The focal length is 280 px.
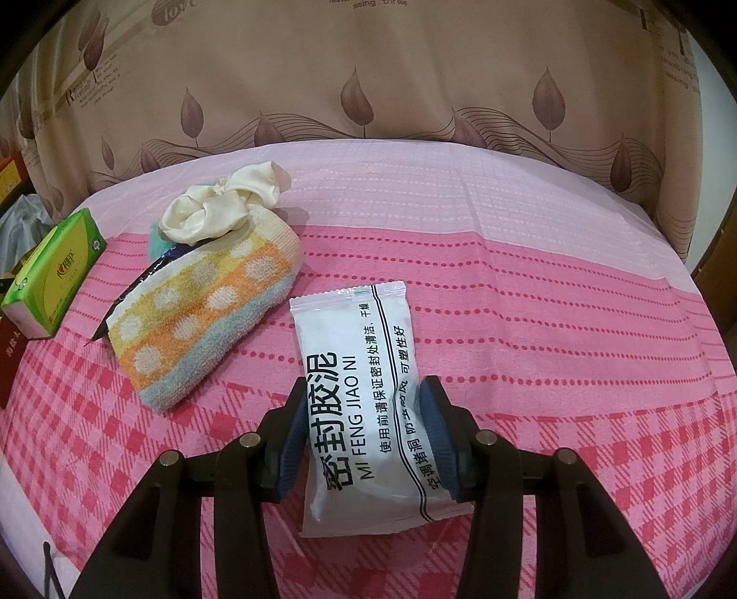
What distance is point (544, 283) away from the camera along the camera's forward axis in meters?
0.164

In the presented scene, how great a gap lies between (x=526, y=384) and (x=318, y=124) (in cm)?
38.2

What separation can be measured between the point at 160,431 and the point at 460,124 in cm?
41.5

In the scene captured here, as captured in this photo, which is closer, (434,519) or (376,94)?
(434,519)

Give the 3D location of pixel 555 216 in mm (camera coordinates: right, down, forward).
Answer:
(182, -94, 220)

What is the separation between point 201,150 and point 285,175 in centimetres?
34.0

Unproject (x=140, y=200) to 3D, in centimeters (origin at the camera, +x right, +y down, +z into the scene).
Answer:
(-33.0, -16.4, 29.0)

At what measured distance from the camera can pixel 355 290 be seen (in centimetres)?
13.6

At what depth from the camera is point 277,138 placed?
0.343 metres

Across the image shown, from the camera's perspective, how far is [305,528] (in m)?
0.082

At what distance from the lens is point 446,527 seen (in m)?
0.084

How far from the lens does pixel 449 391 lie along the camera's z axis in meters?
0.121

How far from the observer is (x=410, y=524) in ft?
0.264

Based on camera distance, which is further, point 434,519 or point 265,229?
point 265,229

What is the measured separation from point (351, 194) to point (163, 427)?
22.3 cm

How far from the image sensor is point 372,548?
8.0 centimetres

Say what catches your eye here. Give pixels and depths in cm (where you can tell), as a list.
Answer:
- beige leaf-printed curtain (415, 69)
- white plastic sealing-clay packet (364, 406): 10.2 cm

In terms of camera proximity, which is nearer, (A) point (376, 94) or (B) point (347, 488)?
(B) point (347, 488)
